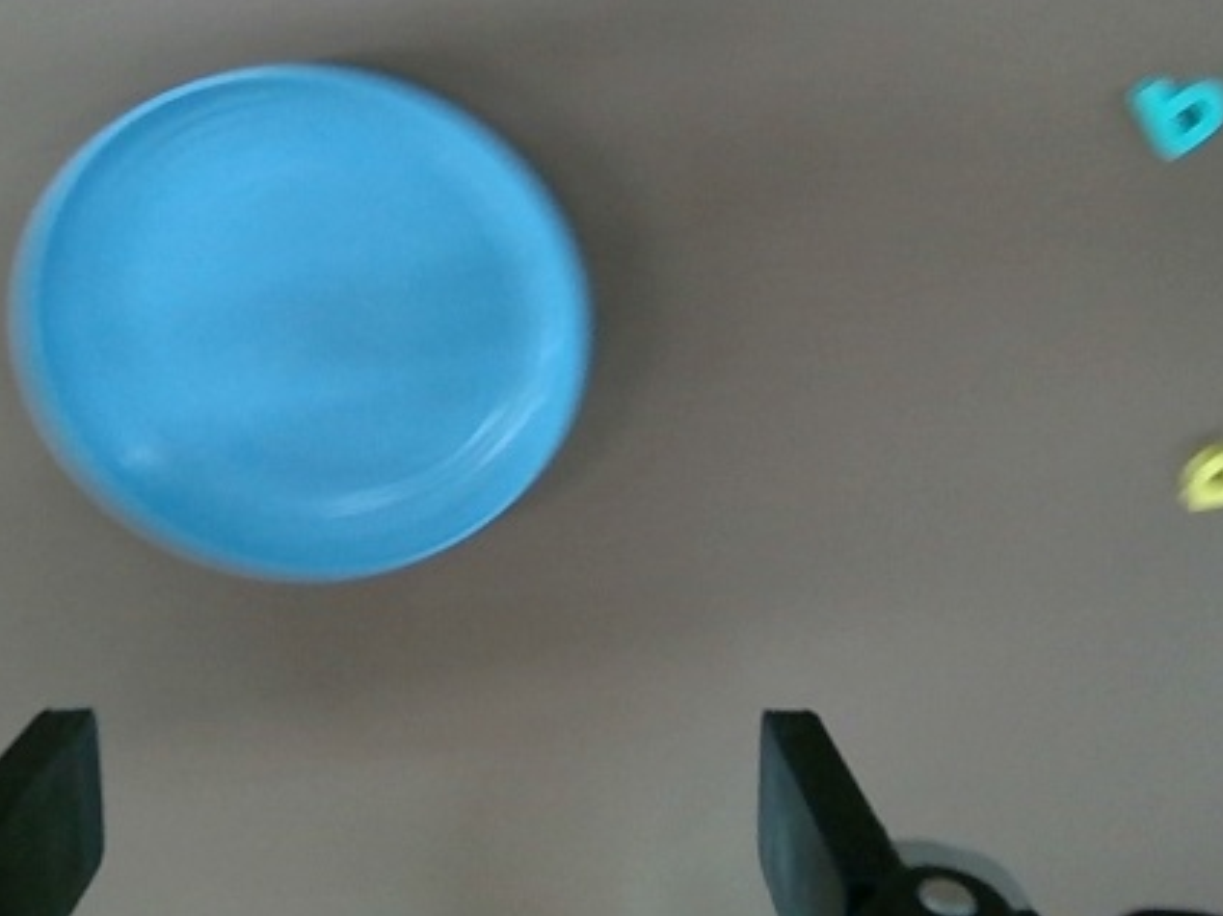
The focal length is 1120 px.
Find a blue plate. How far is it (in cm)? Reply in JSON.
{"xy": [305, 299], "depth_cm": 41.1}
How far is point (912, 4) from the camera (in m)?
0.386
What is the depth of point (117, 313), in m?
0.405
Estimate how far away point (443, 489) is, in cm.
43.5
